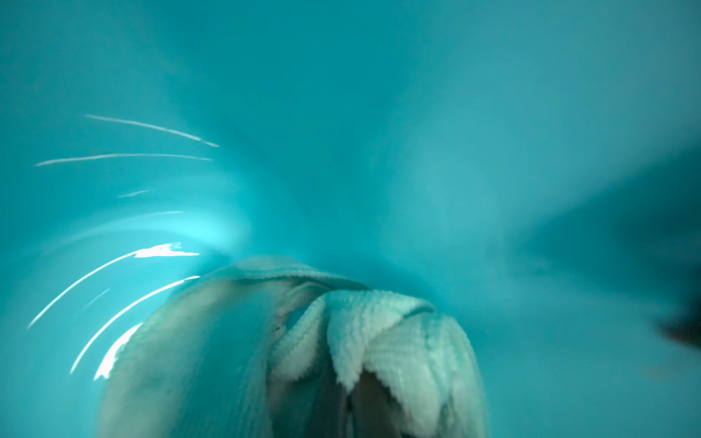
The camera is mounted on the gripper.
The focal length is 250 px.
At what distance from the camera does the spot at pixel (340, 418) appear? A rough figure will do. Reply in plain English. Measured from the camera, the spot at pixel (340, 418) is 6cm away.
Find out if the spot at pixel (319, 364) is farther than 7cm from the camera yes
What's the distance to the spot at pixel (333, 395) from the camera position? A rough figure will do. Reply in plain English. The camera sees the spot at pixel (333, 395) at a depth of 7cm.
Tell me how far into the scene the spot at pixel (358, 362) sits, measured from the camera. A rough figure will do. Reply in plain English. The spot at pixel (358, 362) is at a depth of 7cm.
Looking at this photo, what's the depth of the spot at pixel (329, 361)? A rough figure will do. Reply in plain English. The distance between the lens and the spot at pixel (329, 361) is 8cm.
From this vantage point, how far off is the spot at pixel (340, 400)? A rough figure will do. Reply in plain English. The spot at pixel (340, 400) appears at a camera distance of 7cm.
Tell me the distance from the viewpoint to the spot at pixel (323, 374). A rough figure will do. Reply in plain English. The spot at pixel (323, 374) is at a depth of 8cm.
